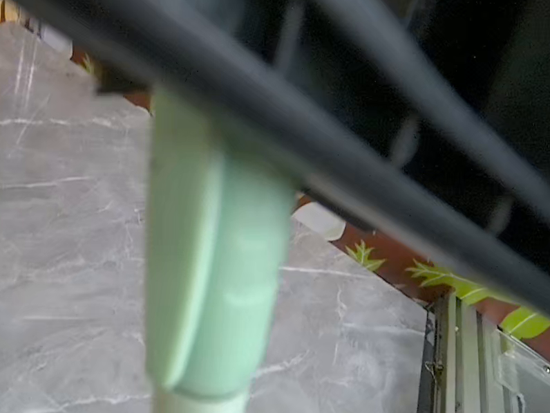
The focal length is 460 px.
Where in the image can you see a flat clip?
(178, 257)

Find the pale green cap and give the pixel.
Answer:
(221,271)

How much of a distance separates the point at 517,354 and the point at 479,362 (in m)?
0.082

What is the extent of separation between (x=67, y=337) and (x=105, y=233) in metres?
0.124

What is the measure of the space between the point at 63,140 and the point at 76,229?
0.440 ft

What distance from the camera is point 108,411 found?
0.343 m

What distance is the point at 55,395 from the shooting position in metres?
0.329

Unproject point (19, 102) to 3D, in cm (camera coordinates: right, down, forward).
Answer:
(-32.0, -12.3, 53.1)

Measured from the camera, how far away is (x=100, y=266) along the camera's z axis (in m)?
0.429

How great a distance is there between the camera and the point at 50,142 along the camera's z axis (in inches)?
19.97

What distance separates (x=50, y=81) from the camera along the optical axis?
58.7 centimetres

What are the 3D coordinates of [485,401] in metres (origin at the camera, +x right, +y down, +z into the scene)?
(0.224, 0.203, 0.581)

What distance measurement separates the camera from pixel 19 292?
0.366 meters

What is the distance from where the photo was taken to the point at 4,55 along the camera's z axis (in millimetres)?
577

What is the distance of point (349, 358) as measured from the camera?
52.0 centimetres
